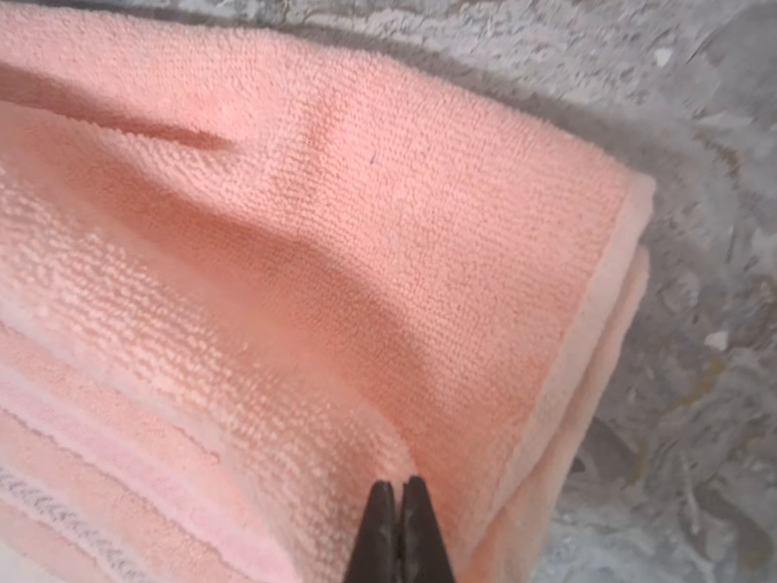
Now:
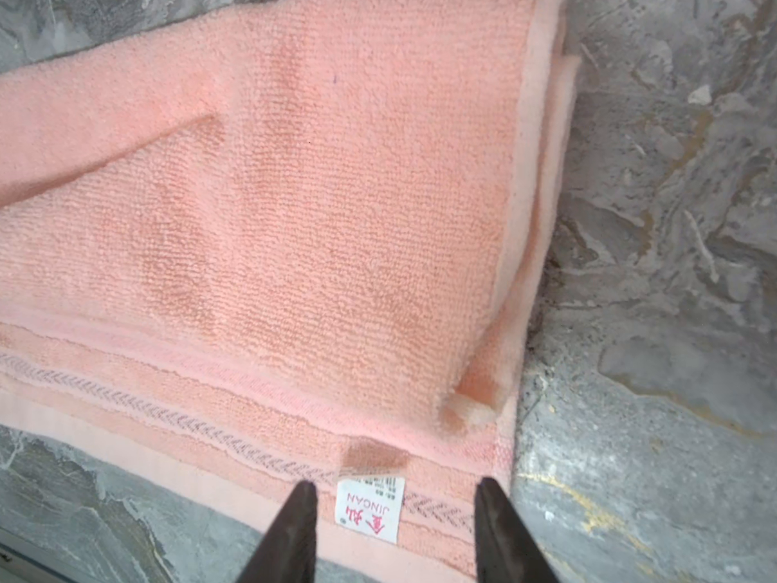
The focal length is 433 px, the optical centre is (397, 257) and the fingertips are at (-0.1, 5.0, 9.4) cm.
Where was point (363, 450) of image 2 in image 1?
out of view
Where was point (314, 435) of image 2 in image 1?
[226, 576]
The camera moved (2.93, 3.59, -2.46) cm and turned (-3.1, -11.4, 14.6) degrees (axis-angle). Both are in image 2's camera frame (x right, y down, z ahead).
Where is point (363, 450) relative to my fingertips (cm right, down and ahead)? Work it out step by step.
Match in image 1: out of view, so can't triangulate
Estimated depth ≈ 17.9 cm
Right of the camera ≈ -1.4 cm
Down from the camera ≈ 7.5 cm
Offset = (right, down, depth) − fingertips = (-1.4, 7.5, 17.9) − (-0.1, 5.0, 9.4) = (-1.3, 2.5, 8.5) cm
Would the fingertips close on that exact spot? no
